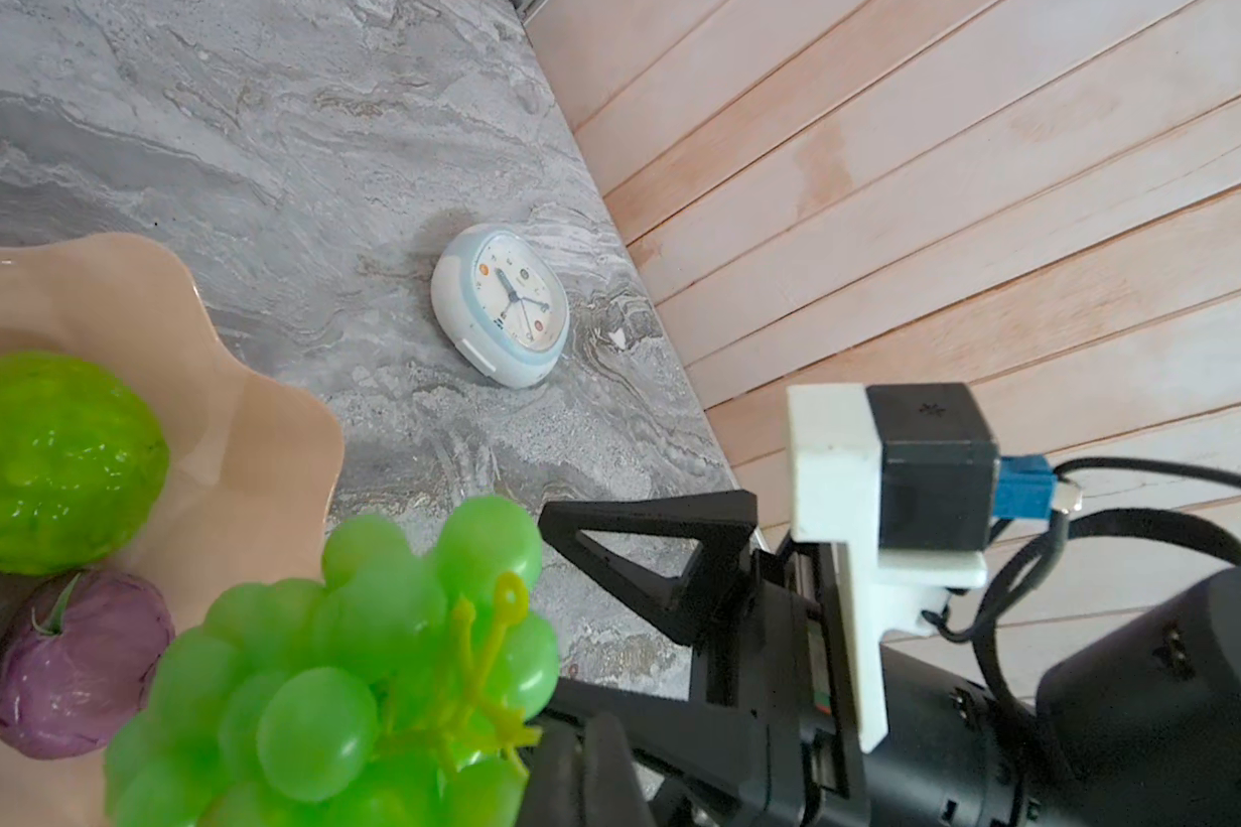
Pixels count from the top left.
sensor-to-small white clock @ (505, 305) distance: 44.2 centimetres
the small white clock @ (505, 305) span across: 10.4 centimetres
